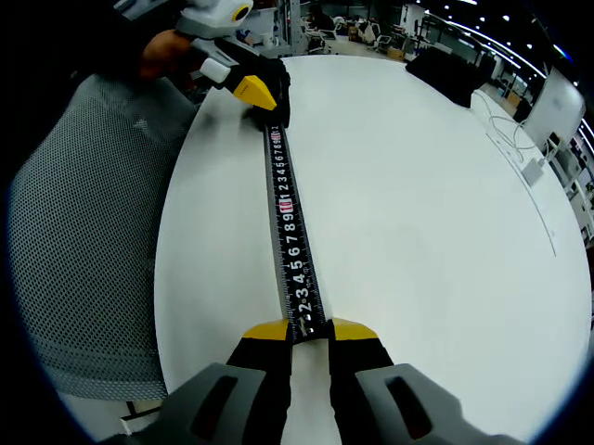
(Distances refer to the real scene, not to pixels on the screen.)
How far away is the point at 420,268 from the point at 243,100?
0.775 ft

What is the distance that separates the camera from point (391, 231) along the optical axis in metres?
0.156

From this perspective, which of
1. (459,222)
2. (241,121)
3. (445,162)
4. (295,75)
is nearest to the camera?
(459,222)

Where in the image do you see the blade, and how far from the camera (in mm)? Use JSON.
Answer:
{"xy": [290, 205], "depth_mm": 161}

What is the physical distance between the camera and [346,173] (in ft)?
0.610

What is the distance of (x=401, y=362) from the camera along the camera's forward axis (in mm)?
106

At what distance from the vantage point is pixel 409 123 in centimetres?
23.5

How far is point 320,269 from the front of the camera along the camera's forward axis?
0.143 m

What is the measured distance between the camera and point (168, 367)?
0.103 metres

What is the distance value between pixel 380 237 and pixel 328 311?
73mm

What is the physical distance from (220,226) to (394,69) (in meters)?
0.620

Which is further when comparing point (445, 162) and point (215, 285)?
point (445, 162)

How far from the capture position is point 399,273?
13.8 cm

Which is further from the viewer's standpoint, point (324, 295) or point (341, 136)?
point (341, 136)

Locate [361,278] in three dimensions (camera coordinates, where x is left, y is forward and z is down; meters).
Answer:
(-0.043, 0.139, 0.038)

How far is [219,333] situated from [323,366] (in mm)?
79

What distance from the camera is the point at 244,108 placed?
10.35 inches

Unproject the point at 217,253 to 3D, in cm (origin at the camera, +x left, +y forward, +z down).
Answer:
(7.2, 15.2, 2.2)
